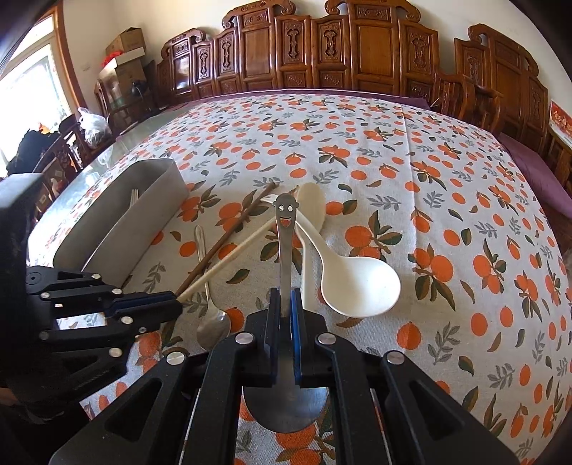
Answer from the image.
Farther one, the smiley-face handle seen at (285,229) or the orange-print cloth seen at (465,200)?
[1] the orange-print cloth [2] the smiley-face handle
1
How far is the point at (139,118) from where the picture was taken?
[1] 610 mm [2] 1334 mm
2
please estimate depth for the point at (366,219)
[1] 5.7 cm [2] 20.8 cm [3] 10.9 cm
2
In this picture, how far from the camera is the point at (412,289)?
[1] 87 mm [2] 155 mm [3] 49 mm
2
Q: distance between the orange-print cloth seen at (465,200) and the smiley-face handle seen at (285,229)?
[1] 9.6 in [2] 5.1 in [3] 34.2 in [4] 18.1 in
1
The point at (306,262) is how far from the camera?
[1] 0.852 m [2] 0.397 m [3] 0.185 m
3
